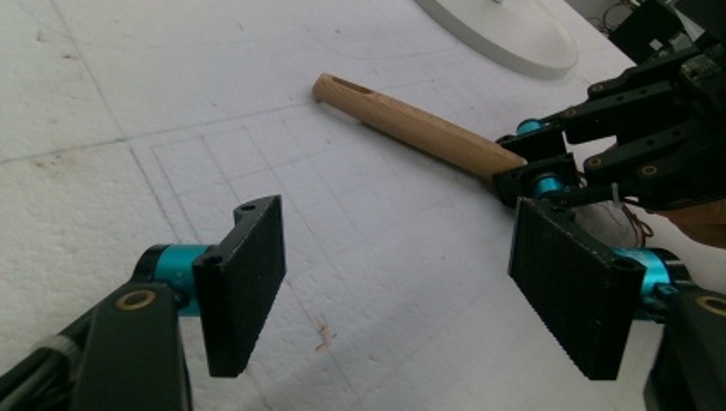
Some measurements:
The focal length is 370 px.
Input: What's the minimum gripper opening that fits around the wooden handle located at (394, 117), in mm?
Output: 19 millimetres
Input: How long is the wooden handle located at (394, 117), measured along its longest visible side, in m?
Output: 0.113 metres
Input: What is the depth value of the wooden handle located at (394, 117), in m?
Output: 0.195 metres
